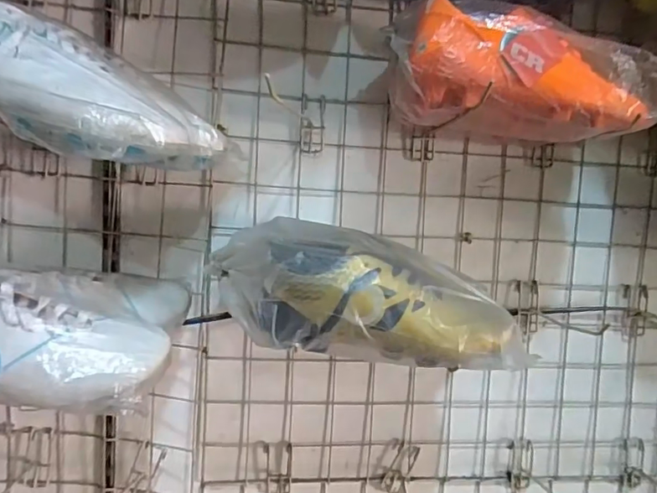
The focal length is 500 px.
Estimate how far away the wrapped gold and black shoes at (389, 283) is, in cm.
48.2
